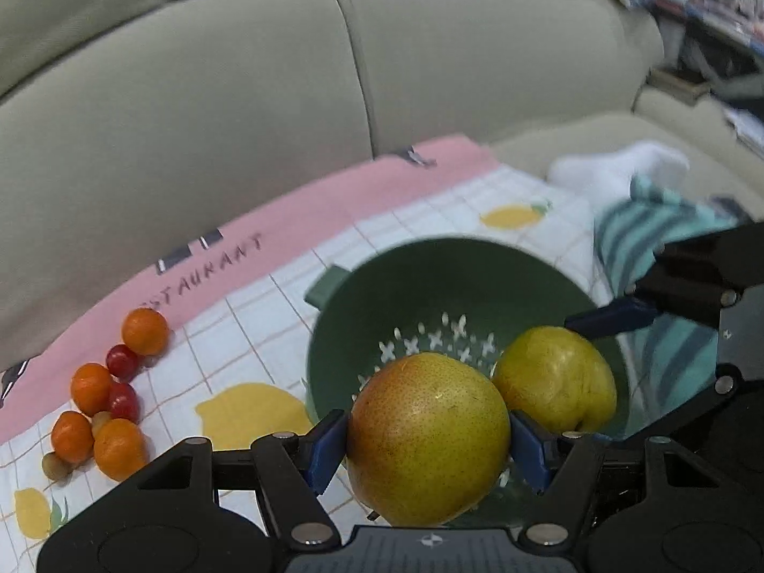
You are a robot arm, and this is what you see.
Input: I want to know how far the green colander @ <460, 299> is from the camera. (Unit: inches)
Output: 12.2 inches
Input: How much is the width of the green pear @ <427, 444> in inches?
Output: 2.2 inches
